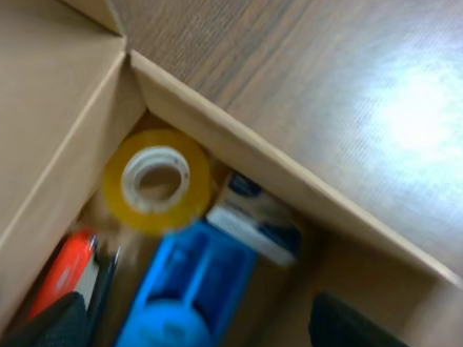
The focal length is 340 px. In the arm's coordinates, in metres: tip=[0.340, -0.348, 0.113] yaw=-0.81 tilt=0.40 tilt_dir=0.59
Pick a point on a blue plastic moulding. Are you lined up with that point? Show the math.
Blue plastic moulding: pixel (194, 286)
Where the gripper would land: (187, 238)
Error right in the picture ≈ 0.004 m
Error up in the picture ≈ -0.026 m
Picture right, in the arm's axes = (cos(yaw), sin(yaw)) = (cos(-0.81), sin(-0.81)) = (0.689, -0.724)
Picture up, in the arm's axes = (-sin(yaw), cos(yaw)) = (0.724, 0.689)
Move = error right × picture right + error up × picture up = 0.004 × (0.689, -0.724) + (-0.026) × (0.724, 0.689) = (-0.016, -0.021) m
Goal = tip + move = (0.340, -0.348) + (-0.016, -0.021) = (0.324, -0.369) m
Distance to move = √((-0.016)² + (-0.021)²) = 0.026 m
Lined up (within 0.02 m)? 0.026 ≥ 0.02, so no
